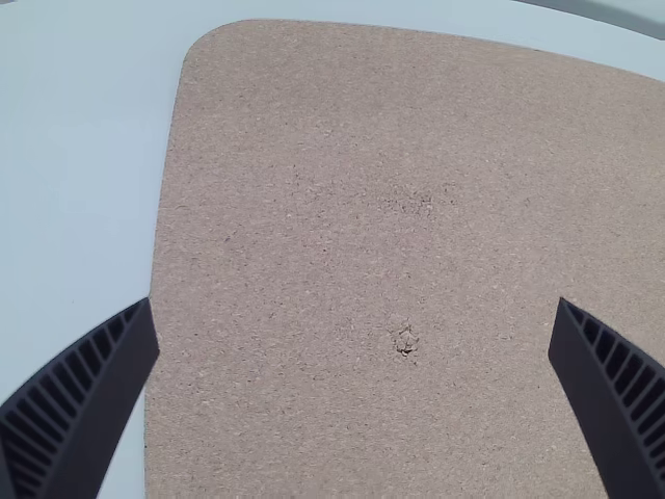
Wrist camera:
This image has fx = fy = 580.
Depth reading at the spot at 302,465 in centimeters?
24.0 cm, roughly.
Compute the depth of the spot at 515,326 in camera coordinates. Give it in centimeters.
27.5 cm, roughly.
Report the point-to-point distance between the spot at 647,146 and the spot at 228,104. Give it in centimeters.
Estimated: 26.5 cm.
